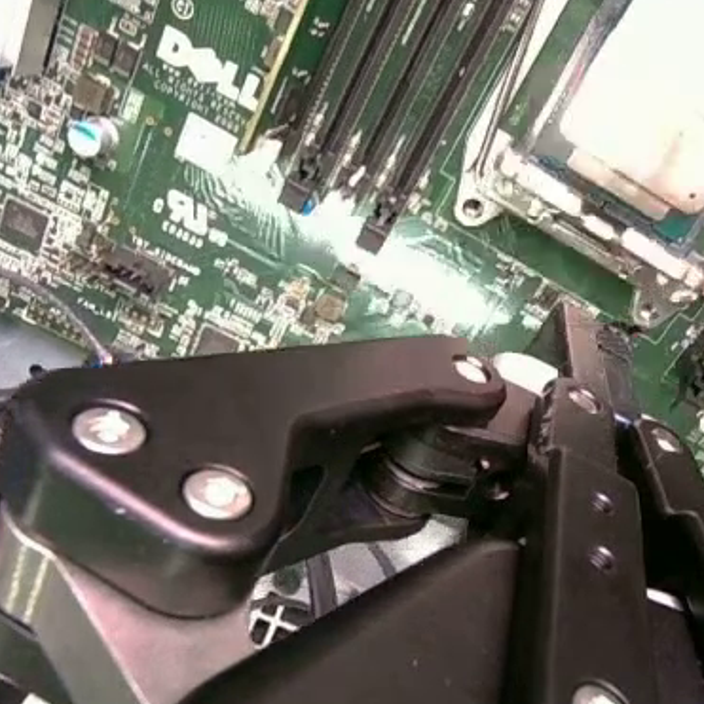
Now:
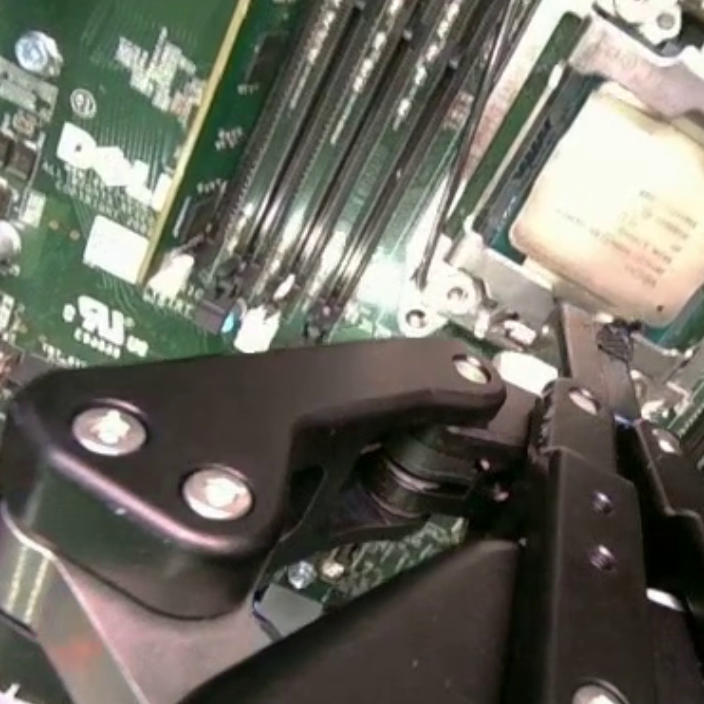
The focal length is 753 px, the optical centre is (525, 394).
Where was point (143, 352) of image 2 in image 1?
[222, 242]
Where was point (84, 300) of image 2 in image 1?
[173, 194]
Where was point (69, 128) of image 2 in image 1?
[168, 29]
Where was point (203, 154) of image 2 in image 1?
[301, 39]
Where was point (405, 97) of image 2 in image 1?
[469, 0]
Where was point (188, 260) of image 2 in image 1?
[277, 145]
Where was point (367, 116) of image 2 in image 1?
[435, 18]
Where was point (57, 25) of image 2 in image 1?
out of view
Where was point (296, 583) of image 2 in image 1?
hidden
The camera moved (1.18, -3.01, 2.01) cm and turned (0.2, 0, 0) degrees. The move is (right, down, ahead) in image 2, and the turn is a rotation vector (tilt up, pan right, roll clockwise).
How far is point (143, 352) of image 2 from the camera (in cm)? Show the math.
Match in image 1: (222, 242)
Lens distortion: small
Corrected for the turn = (222, 242) rotated by (-0.2, 0, 0) degrees = (222, 245)
Shift in y = 245 - 352 = -107 px
Pixels from centre = 245 - 394 = -149 px
Depth = (focal length * move down - pixels from centre * move ahead) / shift = (753 * (-3.01) - (-149) * 2.01) / (-107) = (-2266.53 - (-299.49)) / (-107) = -1967.04 / (-107) = 18.4 cm
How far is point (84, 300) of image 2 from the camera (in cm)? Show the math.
Match in image 1: (173, 194)
Lens distortion: small
Corrected for the turn = (173, 194) rotated by (-0.2, 0, 0) degrees = (173, 197)
Shift in y = 197 - 300 = -103 px
Pixels from centre = 197 - 394 = -197 px
Depth = (focal length * move down - pixels from centre * move ahead) / shift = (753 * (-3.01) - (-197) * 2.01) / (-103) = (-2266.53 - (-395.97)) / (-103) = -1870.56 / (-103) = 18.2 cm
